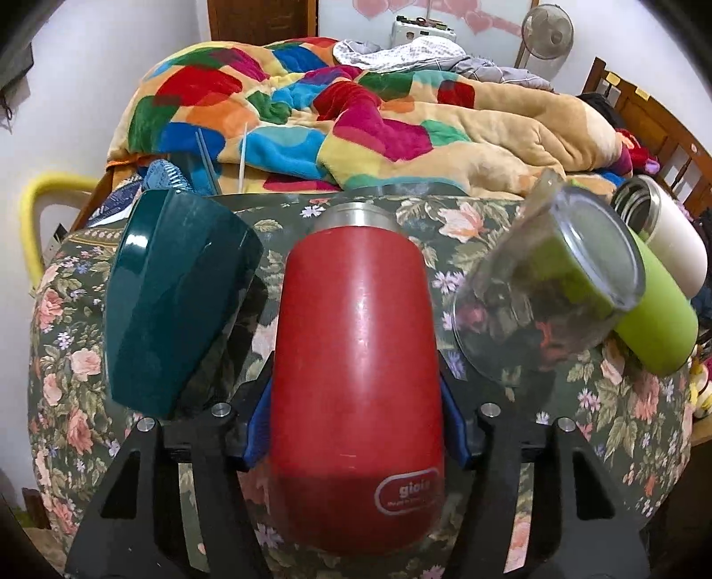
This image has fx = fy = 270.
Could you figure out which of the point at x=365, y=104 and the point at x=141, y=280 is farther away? The point at x=365, y=104 is the more distant one.
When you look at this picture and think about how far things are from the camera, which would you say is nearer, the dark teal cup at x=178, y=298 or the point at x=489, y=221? The dark teal cup at x=178, y=298 is in front.
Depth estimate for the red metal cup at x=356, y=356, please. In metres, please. It's about 0.076 metres away.
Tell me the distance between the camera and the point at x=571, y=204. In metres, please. Depth: 0.072 metres.
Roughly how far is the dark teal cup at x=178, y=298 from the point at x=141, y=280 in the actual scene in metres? The distance is about 0.016 metres.
